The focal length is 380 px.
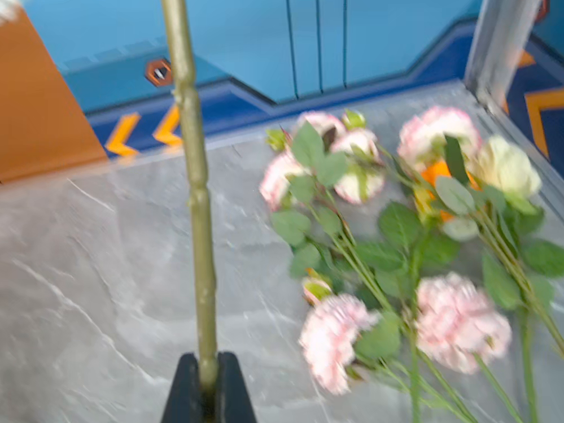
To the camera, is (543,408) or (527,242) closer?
(543,408)

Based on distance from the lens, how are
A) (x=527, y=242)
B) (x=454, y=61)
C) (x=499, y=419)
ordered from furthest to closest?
1. (x=454, y=61)
2. (x=527, y=242)
3. (x=499, y=419)

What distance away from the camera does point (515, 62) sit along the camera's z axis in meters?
0.554

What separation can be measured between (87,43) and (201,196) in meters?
0.487

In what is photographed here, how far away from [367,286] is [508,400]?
0.413 feet

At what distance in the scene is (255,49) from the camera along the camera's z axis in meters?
0.505

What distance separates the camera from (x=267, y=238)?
1.524 feet

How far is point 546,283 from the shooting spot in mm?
403

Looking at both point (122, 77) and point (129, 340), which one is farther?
point (122, 77)

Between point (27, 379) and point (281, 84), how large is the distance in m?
0.470

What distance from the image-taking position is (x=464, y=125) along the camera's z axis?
0.418 m

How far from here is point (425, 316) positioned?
0.362 m

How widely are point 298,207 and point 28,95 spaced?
1.345ft

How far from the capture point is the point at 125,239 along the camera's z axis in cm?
48.1

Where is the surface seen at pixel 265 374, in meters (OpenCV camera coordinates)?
(-0.021, 0.141, 0.385)

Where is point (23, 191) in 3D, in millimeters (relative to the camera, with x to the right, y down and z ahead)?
(-415, -27, 548)

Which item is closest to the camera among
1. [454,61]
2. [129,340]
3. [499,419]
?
[499,419]

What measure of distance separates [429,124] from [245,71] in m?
0.251

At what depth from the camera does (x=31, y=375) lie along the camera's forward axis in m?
0.394

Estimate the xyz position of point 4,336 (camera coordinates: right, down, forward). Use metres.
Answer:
(-0.329, 0.140, 0.420)

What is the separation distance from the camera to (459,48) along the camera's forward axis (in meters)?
0.576

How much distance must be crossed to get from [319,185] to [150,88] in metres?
0.277

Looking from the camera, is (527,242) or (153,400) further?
(527,242)
